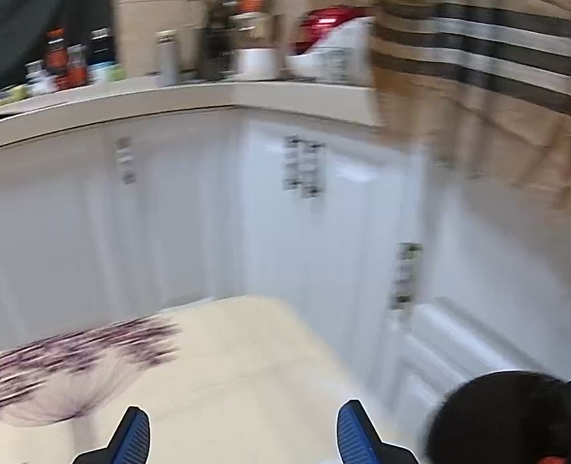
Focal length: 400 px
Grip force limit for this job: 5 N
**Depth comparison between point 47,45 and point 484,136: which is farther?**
point 47,45

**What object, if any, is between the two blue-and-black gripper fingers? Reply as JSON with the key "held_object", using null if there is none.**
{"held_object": null}

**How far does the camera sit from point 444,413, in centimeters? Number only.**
32.3

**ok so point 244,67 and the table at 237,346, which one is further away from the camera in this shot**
point 244,67

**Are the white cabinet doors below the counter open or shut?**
Shut

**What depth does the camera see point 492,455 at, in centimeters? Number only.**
34.6

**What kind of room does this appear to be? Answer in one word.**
Kitchen

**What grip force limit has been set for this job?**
5 N

